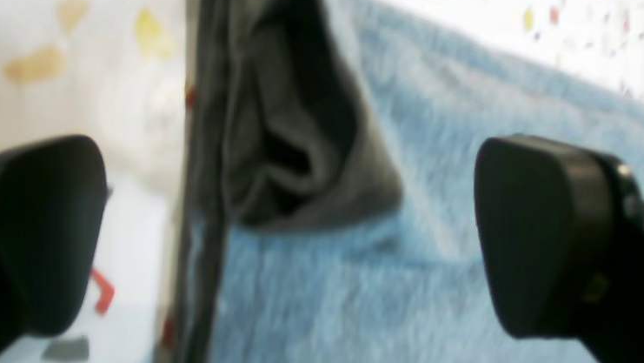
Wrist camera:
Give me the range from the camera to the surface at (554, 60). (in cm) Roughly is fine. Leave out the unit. 24
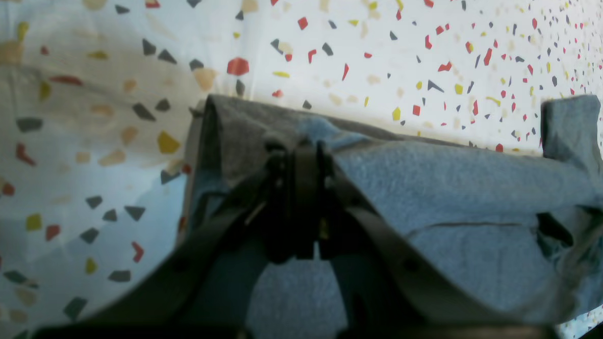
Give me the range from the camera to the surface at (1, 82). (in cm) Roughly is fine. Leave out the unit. 14
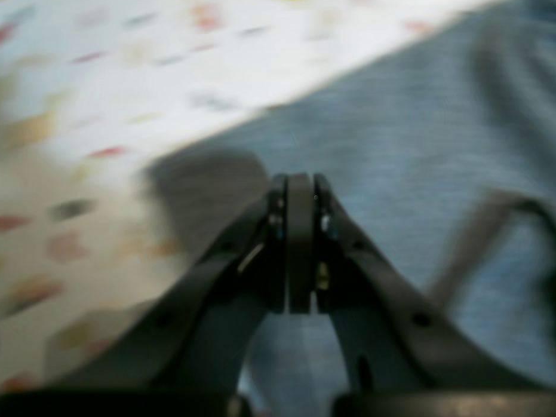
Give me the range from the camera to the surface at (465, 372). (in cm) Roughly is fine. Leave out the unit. 5
